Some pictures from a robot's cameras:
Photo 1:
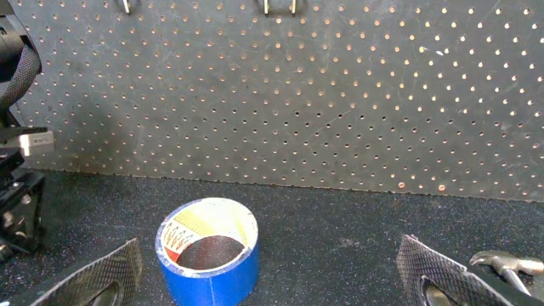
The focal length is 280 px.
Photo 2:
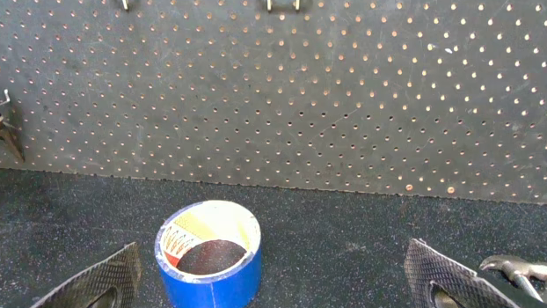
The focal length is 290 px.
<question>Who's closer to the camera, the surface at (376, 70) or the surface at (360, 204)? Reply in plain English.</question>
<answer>The closer one is the surface at (376, 70).</answer>
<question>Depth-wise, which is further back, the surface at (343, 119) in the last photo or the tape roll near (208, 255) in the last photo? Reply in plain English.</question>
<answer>Probably the surface at (343, 119) in the last photo.</answer>
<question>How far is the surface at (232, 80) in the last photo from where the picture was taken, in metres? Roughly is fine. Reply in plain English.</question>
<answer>Depth: 0.33 metres.</answer>
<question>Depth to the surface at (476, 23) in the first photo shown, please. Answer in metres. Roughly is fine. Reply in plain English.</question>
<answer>0.27 metres from the camera.</answer>
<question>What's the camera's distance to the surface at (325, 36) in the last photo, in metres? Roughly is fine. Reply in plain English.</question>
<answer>The surface at (325, 36) in the last photo sits about 0.30 metres away.</answer>
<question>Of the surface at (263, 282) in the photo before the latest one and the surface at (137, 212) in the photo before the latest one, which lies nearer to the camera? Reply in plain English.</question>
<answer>The surface at (263, 282) in the photo before the latest one, by the look of it.</answer>
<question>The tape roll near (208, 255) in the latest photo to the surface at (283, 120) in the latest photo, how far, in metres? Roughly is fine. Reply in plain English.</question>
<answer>roughly 0.17 metres</answer>
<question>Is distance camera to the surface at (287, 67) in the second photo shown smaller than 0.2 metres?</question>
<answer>no</answer>
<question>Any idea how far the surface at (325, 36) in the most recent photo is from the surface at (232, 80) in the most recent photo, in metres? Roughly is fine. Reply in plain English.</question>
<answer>Best guess: 0.11 metres.</answer>
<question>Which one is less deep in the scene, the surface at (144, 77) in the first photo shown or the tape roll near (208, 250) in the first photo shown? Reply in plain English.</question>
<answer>Going with the tape roll near (208, 250) in the first photo shown.</answer>
